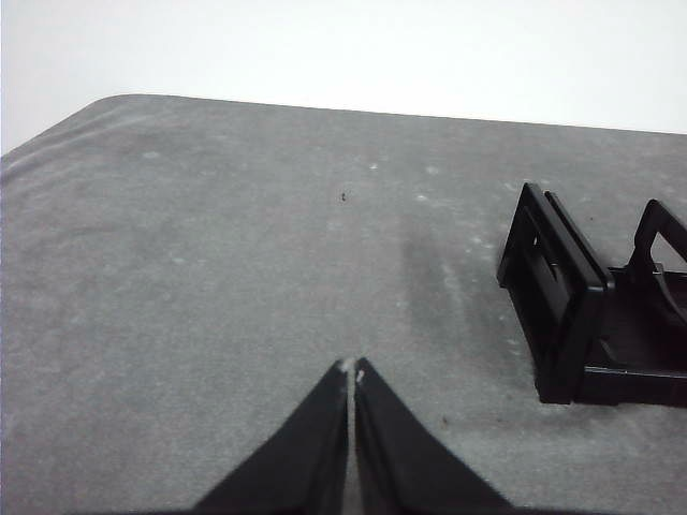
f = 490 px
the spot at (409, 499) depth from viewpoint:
2.7 inches.
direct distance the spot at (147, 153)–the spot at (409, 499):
21.0 inches.
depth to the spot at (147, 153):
20.7 inches.
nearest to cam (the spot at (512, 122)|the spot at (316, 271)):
The spot at (316, 271).
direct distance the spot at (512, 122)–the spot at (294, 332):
21.0 inches.
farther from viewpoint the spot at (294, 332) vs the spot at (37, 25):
The spot at (37, 25).
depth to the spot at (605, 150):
24.5 inches.
